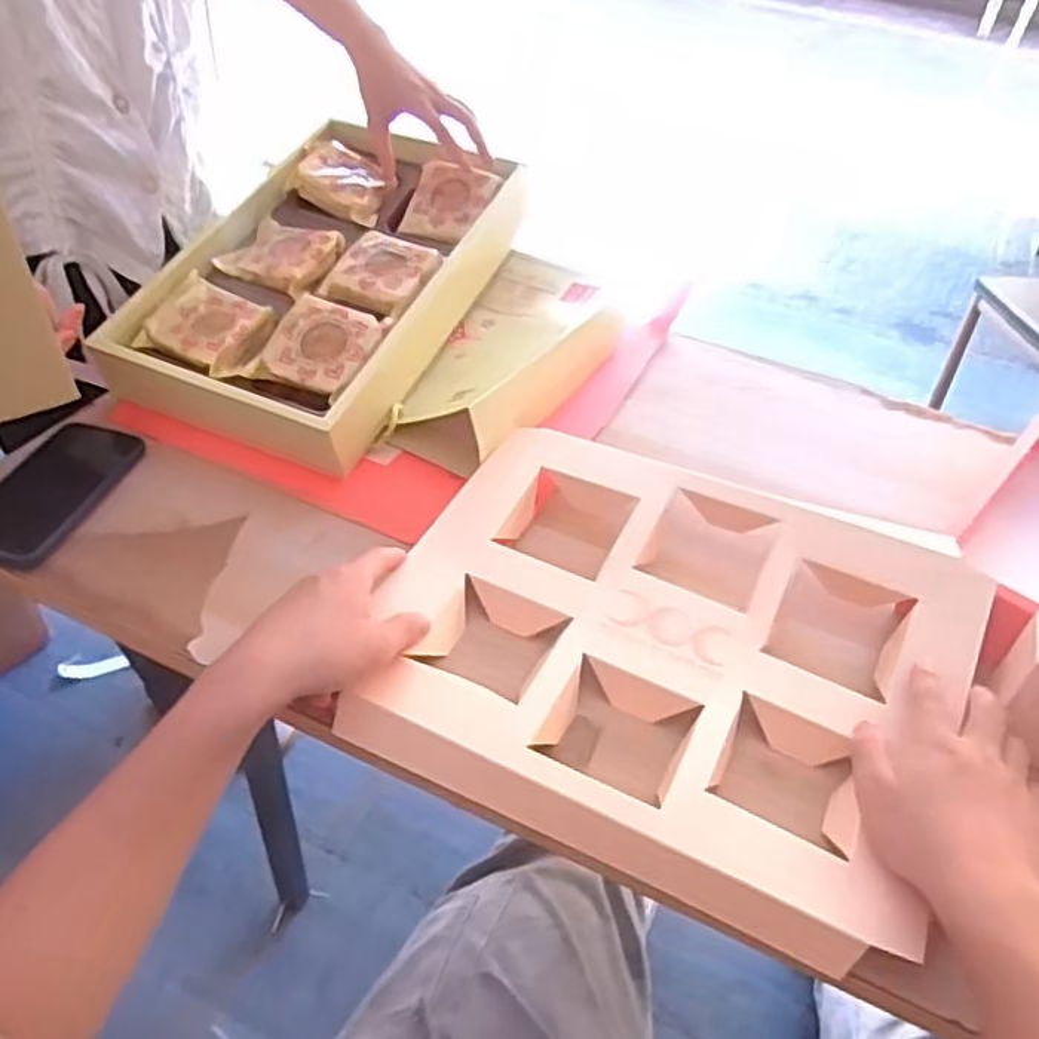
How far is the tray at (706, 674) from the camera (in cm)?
60.2
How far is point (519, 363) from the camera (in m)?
0.769
